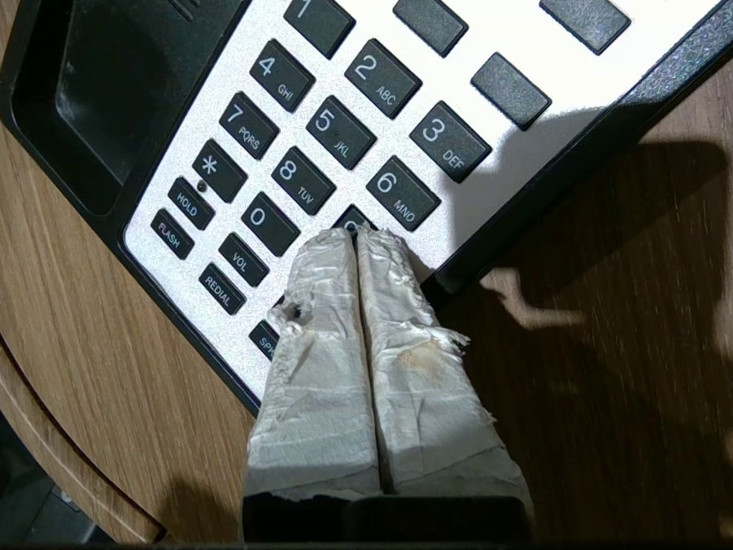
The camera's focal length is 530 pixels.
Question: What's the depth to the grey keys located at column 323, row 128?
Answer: approximately 120 mm

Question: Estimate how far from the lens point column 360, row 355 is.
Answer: approximately 91 mm

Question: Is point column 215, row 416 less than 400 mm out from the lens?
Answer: yep

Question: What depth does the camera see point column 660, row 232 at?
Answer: approximately 144 mm

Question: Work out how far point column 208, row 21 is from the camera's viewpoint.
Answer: approximately 123 mm

